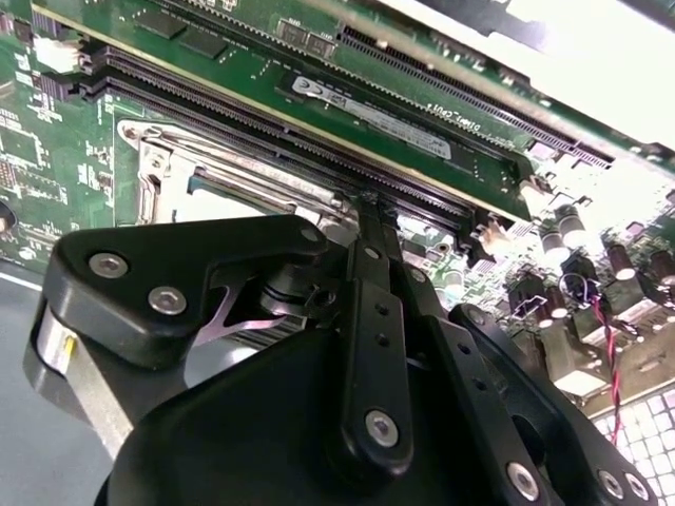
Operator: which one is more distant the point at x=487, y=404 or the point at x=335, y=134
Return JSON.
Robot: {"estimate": "point at x=335, y=134"}
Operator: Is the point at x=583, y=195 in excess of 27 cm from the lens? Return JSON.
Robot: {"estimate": false}
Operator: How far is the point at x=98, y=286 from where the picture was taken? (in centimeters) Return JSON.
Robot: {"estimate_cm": 6.8}
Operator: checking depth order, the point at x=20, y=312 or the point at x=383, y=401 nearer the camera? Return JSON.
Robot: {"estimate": "point at x=383, y=401"}
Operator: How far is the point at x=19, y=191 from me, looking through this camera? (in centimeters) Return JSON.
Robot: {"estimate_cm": 18.4}
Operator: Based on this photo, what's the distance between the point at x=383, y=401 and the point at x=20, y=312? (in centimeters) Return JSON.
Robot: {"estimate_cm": 22.4}
